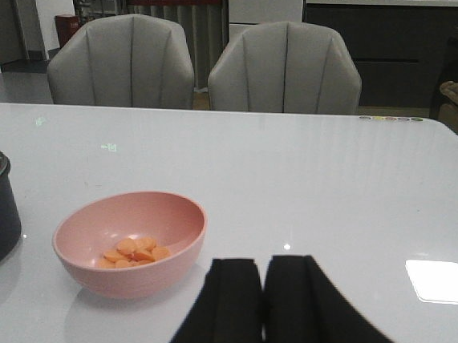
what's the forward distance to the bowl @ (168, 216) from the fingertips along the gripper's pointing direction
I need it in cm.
28.2
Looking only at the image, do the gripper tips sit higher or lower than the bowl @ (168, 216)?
lower
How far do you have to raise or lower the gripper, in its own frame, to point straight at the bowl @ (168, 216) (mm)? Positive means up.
-115
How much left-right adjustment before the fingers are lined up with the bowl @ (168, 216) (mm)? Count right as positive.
-96
